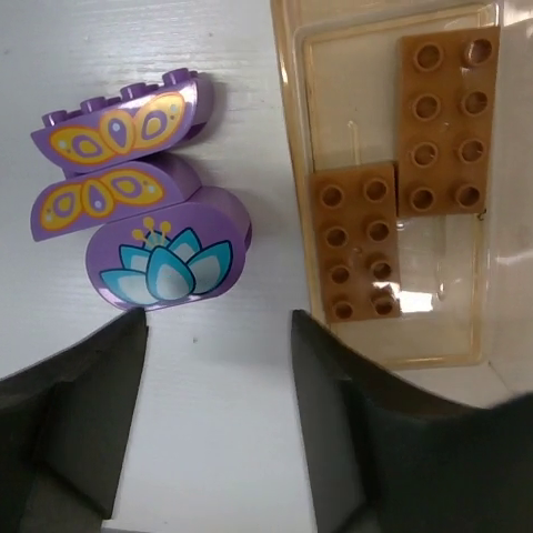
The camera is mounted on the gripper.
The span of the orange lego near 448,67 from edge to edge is 0.031 metres.
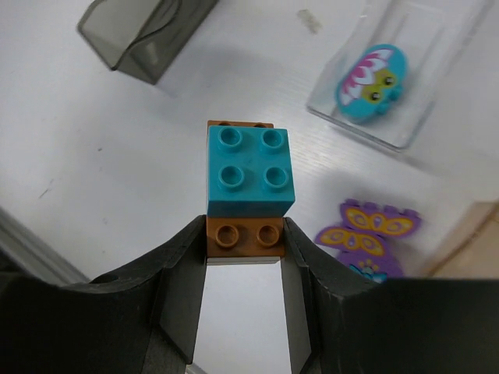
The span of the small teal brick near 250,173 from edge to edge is 0.030 metres.
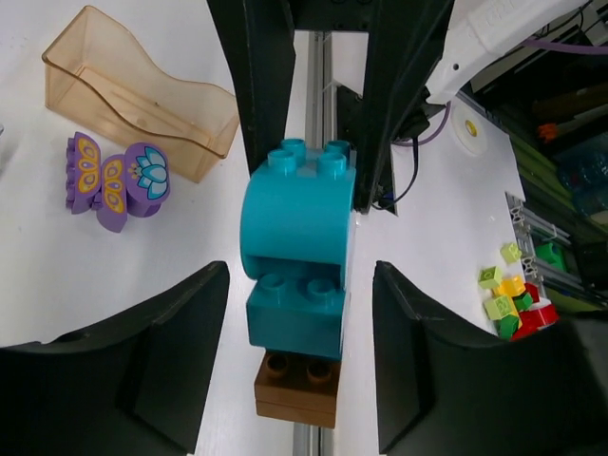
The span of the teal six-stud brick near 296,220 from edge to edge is 0.032 metres.
